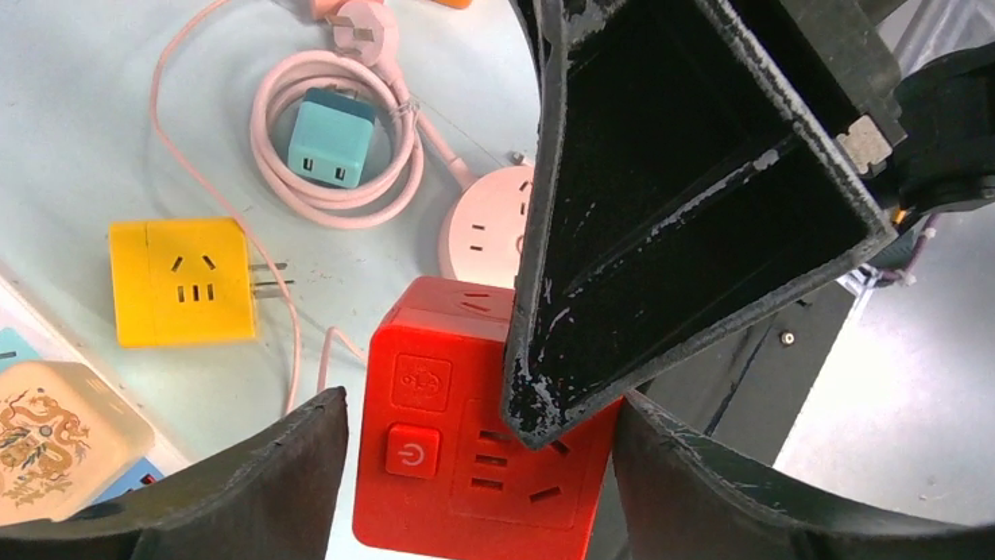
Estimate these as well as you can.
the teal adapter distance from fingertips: 22.5 cm
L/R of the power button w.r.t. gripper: left
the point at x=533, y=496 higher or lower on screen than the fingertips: lower
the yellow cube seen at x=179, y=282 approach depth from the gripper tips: 10.6 cm
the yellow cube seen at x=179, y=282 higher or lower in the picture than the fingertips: higher
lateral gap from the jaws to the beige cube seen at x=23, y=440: 17.6 cm to the left
